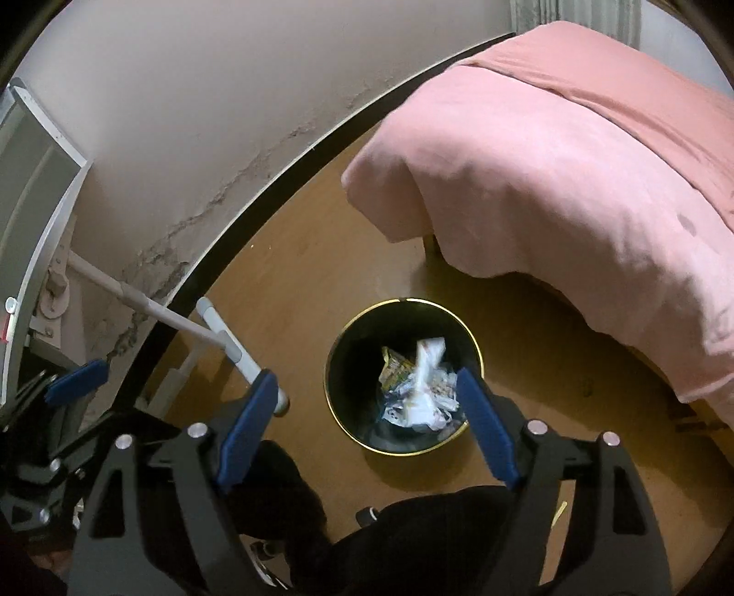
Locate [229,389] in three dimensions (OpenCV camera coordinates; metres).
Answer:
(-0.417, 0.265, 0.743)

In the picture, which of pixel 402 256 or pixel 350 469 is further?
pixel 402 256

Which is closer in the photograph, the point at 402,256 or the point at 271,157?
the point at 402,256

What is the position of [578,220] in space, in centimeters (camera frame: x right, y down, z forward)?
(24.1, -9.3, 24.9)

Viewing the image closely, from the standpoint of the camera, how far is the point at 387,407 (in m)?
0.531

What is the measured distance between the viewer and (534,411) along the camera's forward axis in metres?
0.533

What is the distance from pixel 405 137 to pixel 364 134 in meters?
0.895

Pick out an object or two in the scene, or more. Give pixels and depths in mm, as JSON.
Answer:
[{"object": "white folding table leg", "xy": [183, 326], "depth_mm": 591}, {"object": "pink cover", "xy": [574, 161], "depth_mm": 260}]

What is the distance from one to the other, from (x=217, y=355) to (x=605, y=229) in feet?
3.221

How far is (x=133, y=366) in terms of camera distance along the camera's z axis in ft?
2.587

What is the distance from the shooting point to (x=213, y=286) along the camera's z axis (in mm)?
924

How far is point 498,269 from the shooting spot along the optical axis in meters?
0.411

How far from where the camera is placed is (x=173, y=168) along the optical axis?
0.621m

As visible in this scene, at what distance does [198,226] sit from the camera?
803 mm

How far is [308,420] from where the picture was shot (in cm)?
66.1

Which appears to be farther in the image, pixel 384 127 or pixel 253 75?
pixel 253 75

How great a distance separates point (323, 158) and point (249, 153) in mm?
319

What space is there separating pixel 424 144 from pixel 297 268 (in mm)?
612
